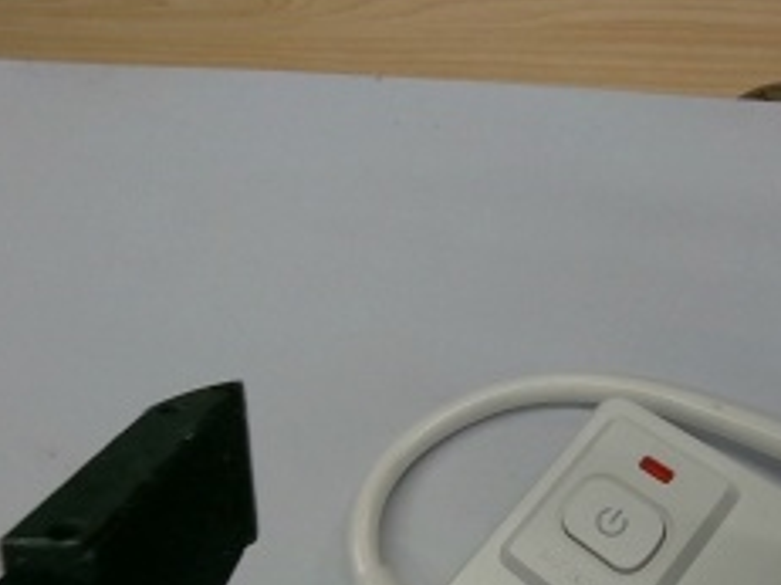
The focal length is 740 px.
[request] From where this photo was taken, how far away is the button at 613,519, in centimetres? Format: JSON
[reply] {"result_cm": 13.8}
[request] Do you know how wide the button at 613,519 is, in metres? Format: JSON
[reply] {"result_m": 0.018}
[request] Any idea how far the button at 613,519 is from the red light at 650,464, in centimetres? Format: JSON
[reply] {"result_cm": 1.4}
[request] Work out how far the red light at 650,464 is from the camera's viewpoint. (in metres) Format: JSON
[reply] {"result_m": 0.143}
